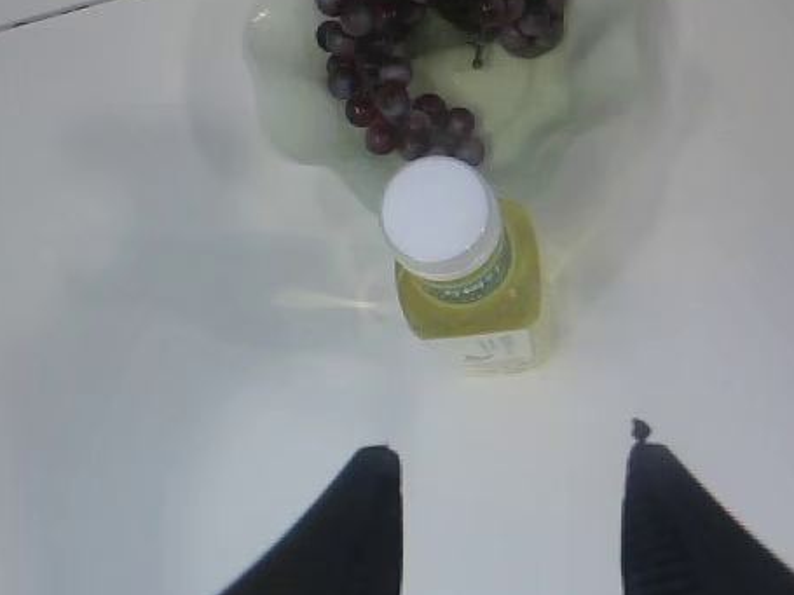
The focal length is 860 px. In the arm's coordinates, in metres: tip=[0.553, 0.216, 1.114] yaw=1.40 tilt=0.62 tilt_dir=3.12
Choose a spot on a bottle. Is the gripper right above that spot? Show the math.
Bottle: at (465, 245)
Going straight down, the gripper lands at: (570, 502)
Error right in the picture: about -0.029 m
Error up in the picture: about 0.082 m
Picture right, in the arm's axes = (cos(yaw), sin(yaw)) = (cos(1.40), sin(1.40)) = (0.170, 0.985)
Picture up, in the arm's axes = (-sin(yaw), cos(yaw)) = (-0.985, 0.170)
Move = error right * picture right + error up * picture up = -0.029 * (0.170, 0.985) + 0.082 * (-0.985, 0.170) = (-0.086, -0.015) m
Goal = tip + move = (0.553, 0.216) + (-0.086, -0.015) = (0.467, 0.201) m
Length of the move = sqrt((-0.086)^2 + (-0.015)^2) = 0.087 m
Lined up (within 0.02 m)? 0.087 >= 0.02, so no
